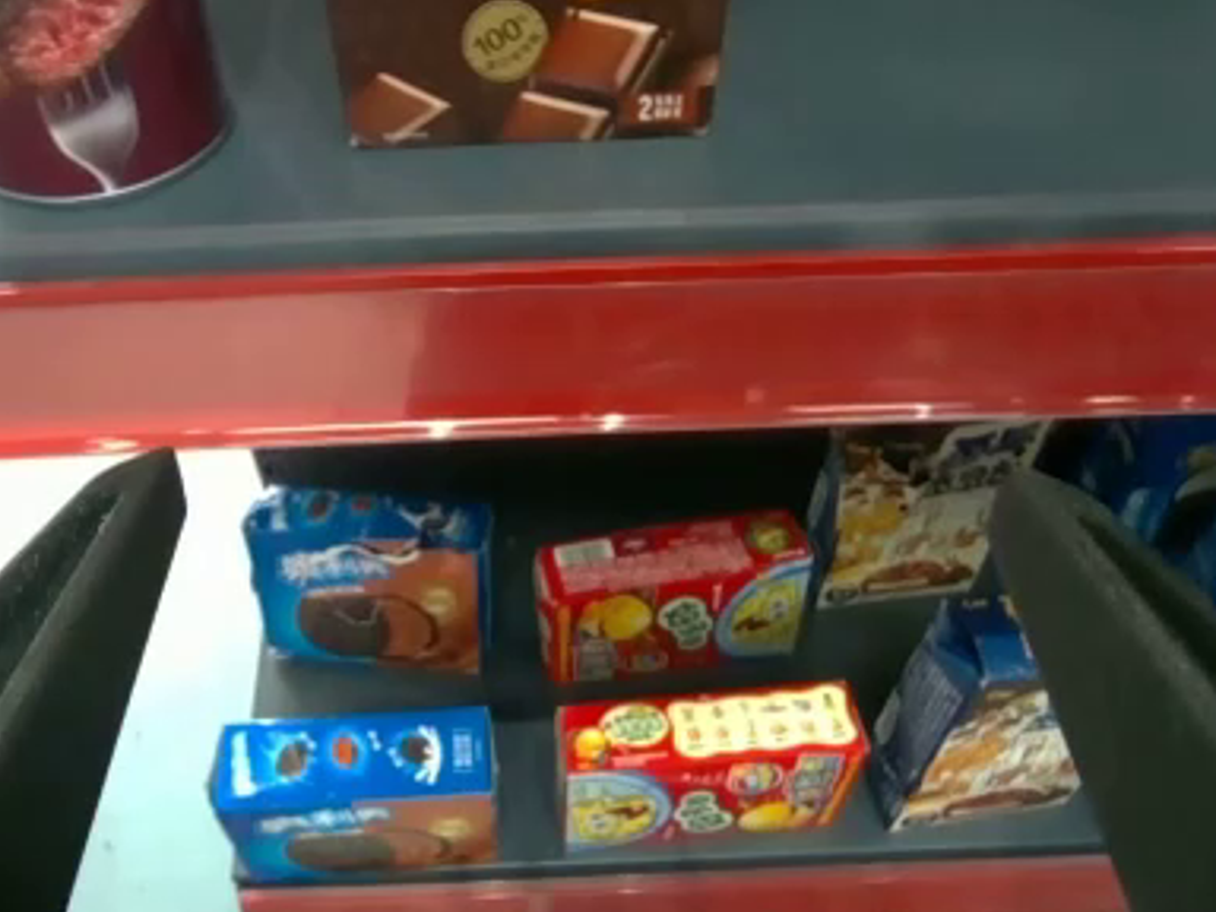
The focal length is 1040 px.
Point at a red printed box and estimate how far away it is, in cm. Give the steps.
Position in the image: (676, 600)
Opposite edges: (538, 615), (805, 580)
Span in the image = √((805 - 538)² + (615 - 580)²) = 269 px
True span ≈ 15.2 cm
Distance from the camera = focal length × true span / span in the image = 1040 × 15.2 / 269 = 58.8 cm
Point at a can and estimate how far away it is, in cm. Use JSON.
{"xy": [71, 55], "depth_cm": 22.6}
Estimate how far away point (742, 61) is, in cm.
28.4
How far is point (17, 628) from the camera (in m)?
0.10
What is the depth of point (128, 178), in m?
0.25
